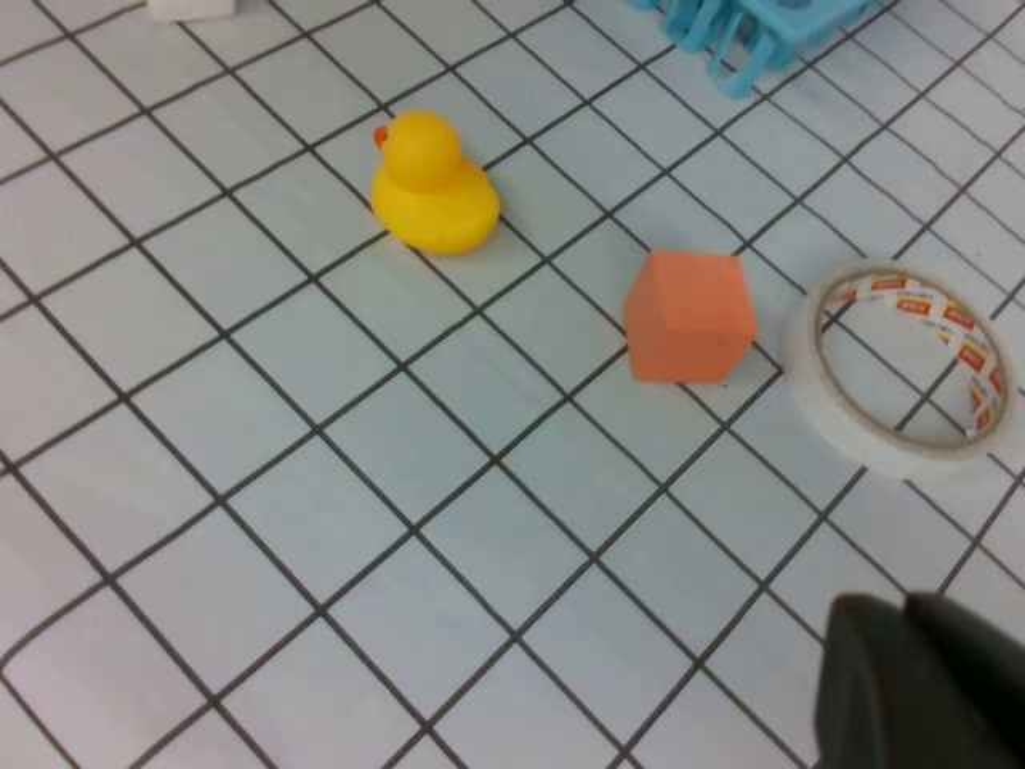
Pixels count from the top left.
Which has the narrower real-world width, the yellow duck at column 433, row 196 or the tape at column 870, row 441?
A) the yellow duck
B) the tape
A
Please say which way the orange block at column 689, row 313 must be moved horizontally for it to be centred in this photo.
A) right
B) left
B
What 3D move in camera directions (left/right, up/down, forward/back) takes the yellow duck at column 433, row 196 to the position of the tape at column 870, row 441?
A) left by 6.6 inches, up by 3.7 inches, forward by 0.2 inches
B) left by 6.6 inches, down by 3.7 inches, forward by 0.2 inches
C) right by 6.6 inches, down by 3.7 inches, forward by 0.2 inches
D) right by 6.6 inches, up by 3.7 inches, forward by 0.2 inches
C
Looking at this image, is the orange block at column 689, row 313 too wide for a gripper whose fingers open to 1.6 inches?
A) Yes
B) No
A
If the robot picked up the yellow duck at column 433, row 196, which way would it have to carry it in the image to reach the orange block at column 689, row 313, down or up?
A) up
B) down
B
